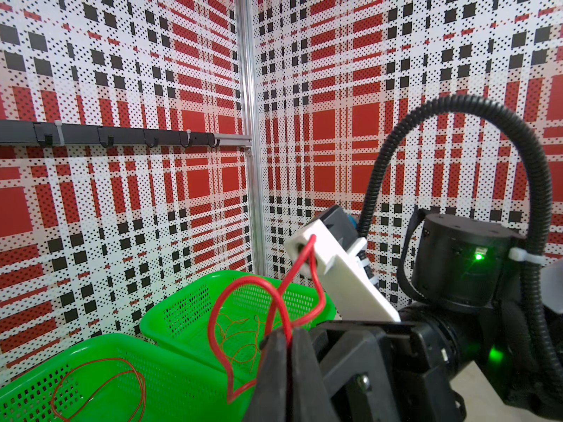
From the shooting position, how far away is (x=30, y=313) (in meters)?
0.425

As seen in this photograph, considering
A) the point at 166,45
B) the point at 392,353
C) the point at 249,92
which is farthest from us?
the point at 249,92

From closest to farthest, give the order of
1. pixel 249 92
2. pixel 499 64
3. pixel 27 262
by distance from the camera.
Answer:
pixel 27 262 → pixel 499 64 → pixel 249 92

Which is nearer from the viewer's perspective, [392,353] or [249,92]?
[392,353]

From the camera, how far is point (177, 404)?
0.391 m

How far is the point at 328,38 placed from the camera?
23.85 inches

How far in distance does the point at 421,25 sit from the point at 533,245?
1.813ft

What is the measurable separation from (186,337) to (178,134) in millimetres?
449

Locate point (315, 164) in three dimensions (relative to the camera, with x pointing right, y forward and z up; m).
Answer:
(0.101, 0.696, 0.128)

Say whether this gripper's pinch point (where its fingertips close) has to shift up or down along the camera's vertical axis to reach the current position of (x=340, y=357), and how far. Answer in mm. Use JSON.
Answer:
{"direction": "down", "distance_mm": 25}

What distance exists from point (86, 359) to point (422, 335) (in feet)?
1.837

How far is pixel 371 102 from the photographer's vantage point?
57.8cm

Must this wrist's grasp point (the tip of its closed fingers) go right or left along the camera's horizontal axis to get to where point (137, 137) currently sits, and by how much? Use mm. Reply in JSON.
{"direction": "left", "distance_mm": 291}

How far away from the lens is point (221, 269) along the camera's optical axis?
764mm

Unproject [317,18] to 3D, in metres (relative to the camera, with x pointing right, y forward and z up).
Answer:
(0.095, 0.610, 0.469)

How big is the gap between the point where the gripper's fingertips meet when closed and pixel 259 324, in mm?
556

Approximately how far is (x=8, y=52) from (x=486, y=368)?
0.679 metres

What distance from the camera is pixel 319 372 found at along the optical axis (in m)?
0.071

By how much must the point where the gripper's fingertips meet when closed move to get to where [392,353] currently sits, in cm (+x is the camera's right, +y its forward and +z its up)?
(6.5, 4.7, -3.1)

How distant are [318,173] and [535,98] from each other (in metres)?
0.461

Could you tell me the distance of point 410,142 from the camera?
550 mm

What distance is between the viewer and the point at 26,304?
41.9 centimetres

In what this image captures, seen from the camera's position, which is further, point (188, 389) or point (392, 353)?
point (188, 389)

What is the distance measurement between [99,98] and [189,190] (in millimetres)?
256

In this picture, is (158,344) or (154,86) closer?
(158,344)

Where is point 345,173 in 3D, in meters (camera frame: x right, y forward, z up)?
(0.178, 0.650, 0.098)

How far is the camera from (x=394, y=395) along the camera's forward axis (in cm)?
13.2
